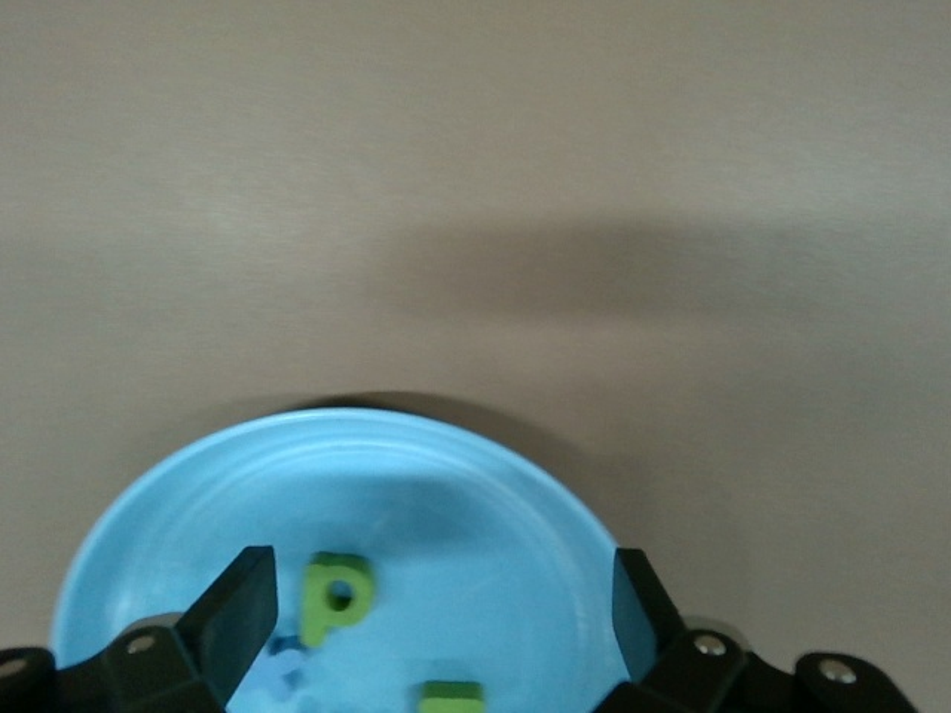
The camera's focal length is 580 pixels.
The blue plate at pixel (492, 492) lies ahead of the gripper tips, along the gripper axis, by 3.4 centimeters.
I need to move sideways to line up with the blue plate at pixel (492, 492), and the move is 1.4 centimeters to the right.
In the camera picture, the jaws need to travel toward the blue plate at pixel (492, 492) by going up.
